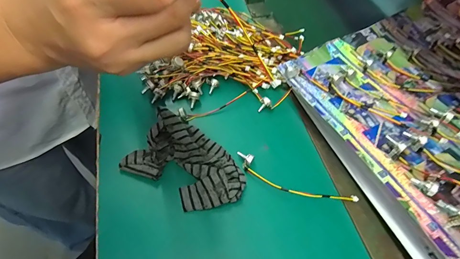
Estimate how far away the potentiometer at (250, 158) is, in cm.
36.3
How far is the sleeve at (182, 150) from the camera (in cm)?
35.9
